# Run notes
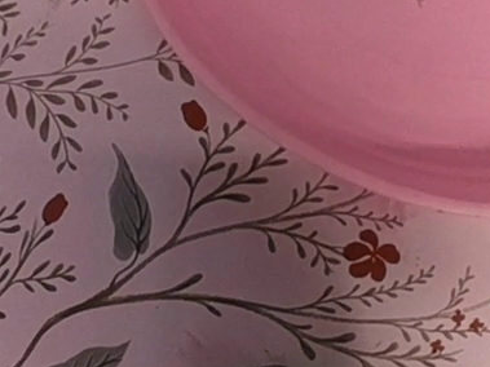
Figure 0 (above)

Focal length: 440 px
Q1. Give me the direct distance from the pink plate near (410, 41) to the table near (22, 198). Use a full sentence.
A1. The straight-line distance between the pink plate near (410, 41) and the table near (22, 198) is 0.13 metres.

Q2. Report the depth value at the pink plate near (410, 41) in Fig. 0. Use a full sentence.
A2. In camera coordinates, the pink plate near (410, 41) in Fig. 0 has a depth of 0.12 metres.

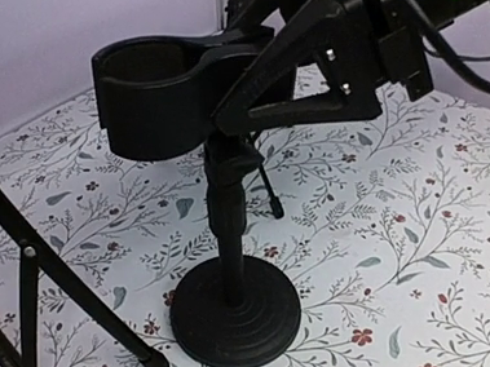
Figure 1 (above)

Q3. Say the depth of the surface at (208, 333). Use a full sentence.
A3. The image puts the surface at (208, 333) at a depth of 0.33 metres.

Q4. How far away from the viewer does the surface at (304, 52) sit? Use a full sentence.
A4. The surface at (304, 52) lies at roughly 0.18 metres from the camera.

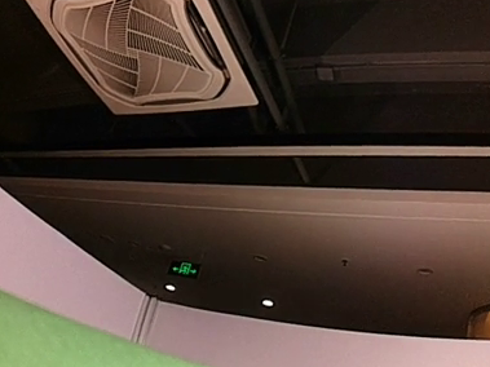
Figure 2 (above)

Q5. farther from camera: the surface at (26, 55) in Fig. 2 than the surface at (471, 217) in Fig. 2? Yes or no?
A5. yes

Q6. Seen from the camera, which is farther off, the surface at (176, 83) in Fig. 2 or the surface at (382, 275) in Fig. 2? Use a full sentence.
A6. Of the surface at (176, 83) in Fig. 2 and the surface at (382, 275) in Fig. 2, the more distant from the viewpoint is the surface at (382, 275) in Fig. 2.

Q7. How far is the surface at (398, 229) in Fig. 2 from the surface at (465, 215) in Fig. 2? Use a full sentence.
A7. The surface at (465, 215) in Fig. 2 lies at a distance from the surface at (398, 229) in Fig. 2 of about 0.45 metres.

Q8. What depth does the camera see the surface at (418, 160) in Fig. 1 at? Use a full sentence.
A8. The surface at (418, 160) in Fig. 1 lies at roughly 0.52 metres from the camera.

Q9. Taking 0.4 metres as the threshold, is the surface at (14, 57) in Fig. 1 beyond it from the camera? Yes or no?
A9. yes

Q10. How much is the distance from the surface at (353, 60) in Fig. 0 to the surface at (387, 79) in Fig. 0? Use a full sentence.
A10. The real-world distance between the surface at (353, 60) in Fig. 0 and the surface at (387, 79) in Fig. 0 is approximately 0.01 metres.

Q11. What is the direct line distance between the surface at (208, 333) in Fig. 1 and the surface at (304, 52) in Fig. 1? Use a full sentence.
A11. The distance from the surface at (208, 333) in Fig. 1 to the surface at (304, 52) in Fig. 1 is 0.24 metres.

